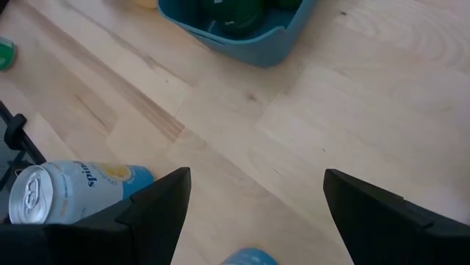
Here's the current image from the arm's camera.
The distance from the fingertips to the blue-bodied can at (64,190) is 17.3 centimetres.
